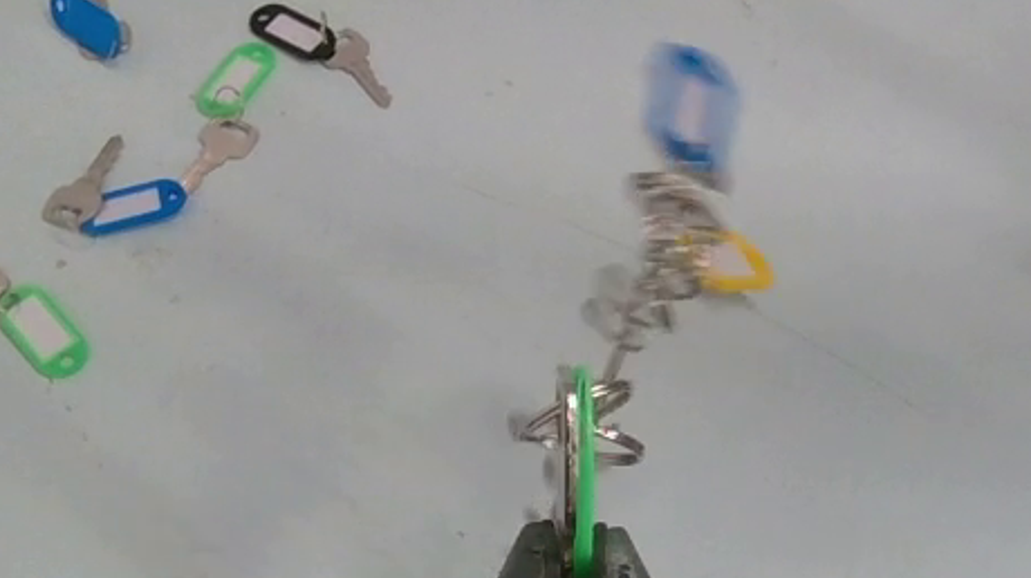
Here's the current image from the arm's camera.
Query: If I exchange the positions of the blue-tagged key at 693,92 and the green key tag at 34,321, which way does the green key tag at 34,321 travel in this photo, left or right?
Result: right
Query: Is the green key tag at 34,321 closer to the left or right edge of the photo?
Result: left
Query: Reading the picture downward from its upper edge, which comes last, the blue-tagged key at 693,92 or the green key tag at 34,321?
Result: the green key tag
